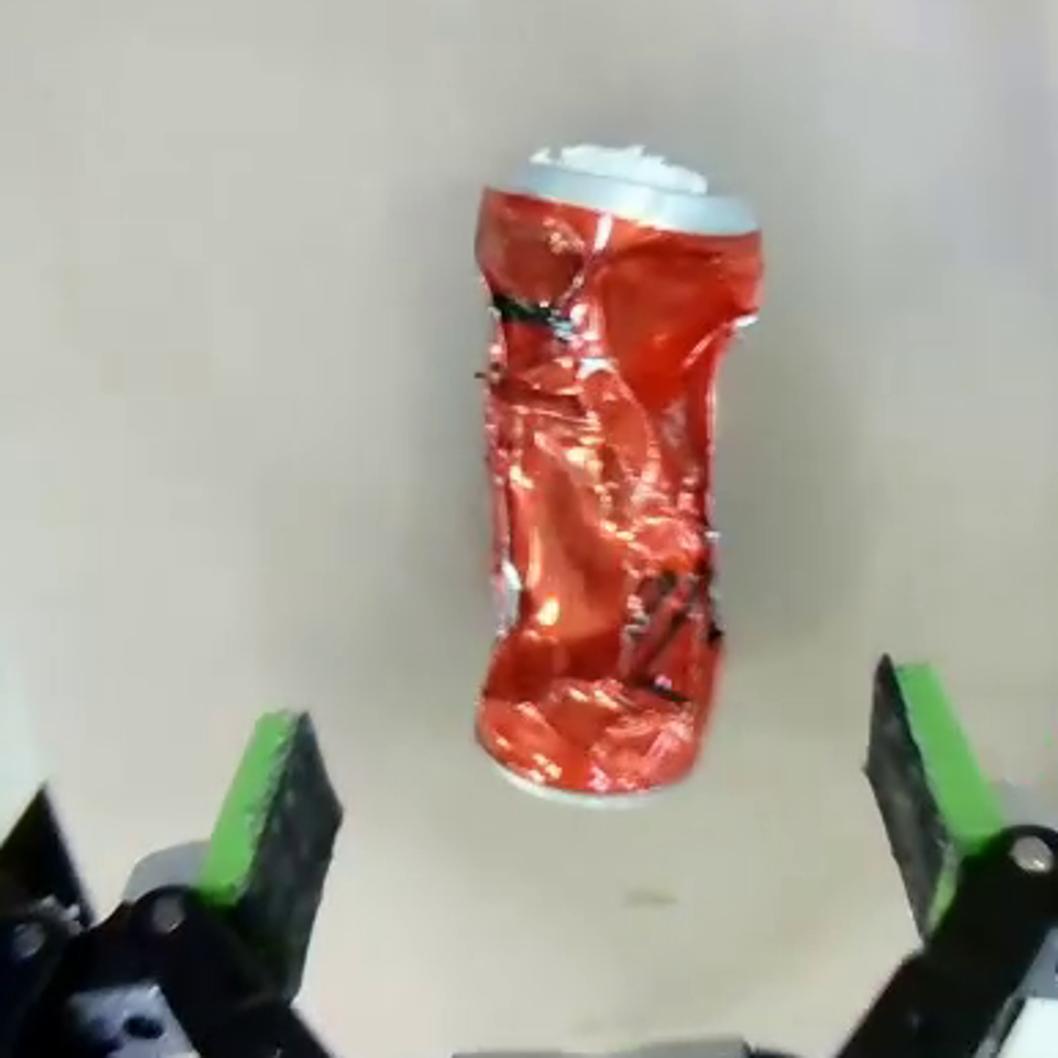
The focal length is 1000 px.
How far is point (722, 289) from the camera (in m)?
0.18
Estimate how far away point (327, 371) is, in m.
0.23
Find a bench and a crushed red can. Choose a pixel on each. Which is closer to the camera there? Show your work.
Bench: at (154, 470), depth ≈ 24.0 cm
Crushed red can: at (615, 500), depth ≈ 18.3 cm
Depths: 18.3 < 24.0
Closer: crushed red can
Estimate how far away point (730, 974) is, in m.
0.27
